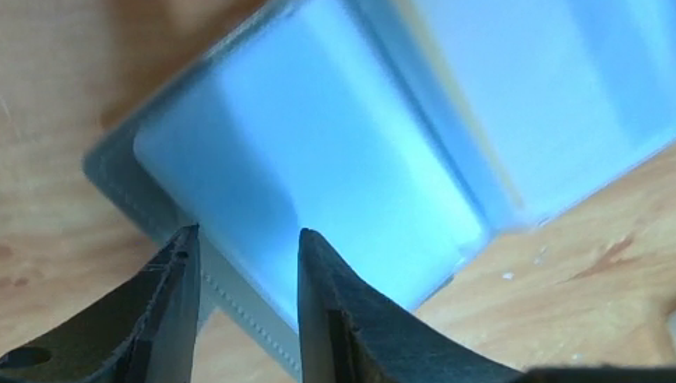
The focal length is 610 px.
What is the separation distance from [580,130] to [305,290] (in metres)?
0.094

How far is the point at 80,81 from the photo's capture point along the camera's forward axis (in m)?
0.143

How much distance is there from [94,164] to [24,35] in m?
0.037

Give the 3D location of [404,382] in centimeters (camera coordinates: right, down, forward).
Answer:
(0.6, 1.9, 6.4)

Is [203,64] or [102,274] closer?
[203,64]

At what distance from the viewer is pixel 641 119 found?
0.569 feet

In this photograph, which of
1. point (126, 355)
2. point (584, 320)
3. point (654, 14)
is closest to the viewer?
point (126, 355)

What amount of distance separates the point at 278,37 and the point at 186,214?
52mm

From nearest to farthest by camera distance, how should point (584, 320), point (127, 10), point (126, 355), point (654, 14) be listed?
point (126, 355), point (127, 10), point (654, 14), point (584, 320)

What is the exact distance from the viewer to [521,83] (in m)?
0.158

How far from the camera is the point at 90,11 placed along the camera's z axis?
0.446 ft

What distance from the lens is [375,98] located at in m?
0.153

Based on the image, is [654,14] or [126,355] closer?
[126,355]

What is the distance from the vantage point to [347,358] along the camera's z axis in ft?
0.259

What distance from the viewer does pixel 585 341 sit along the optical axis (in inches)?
9.36

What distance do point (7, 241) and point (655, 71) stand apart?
0.179 metres

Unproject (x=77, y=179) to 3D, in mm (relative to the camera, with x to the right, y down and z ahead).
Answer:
(-70, -3, 155)

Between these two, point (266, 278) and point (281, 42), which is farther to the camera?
point (266, 278)

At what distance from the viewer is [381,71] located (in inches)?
5.92

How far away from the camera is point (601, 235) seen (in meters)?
0.213

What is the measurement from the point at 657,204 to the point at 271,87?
0.141m

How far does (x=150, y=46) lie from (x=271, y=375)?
0.393 feet

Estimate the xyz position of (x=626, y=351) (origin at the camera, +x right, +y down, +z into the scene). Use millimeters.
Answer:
(107, 60, 246)
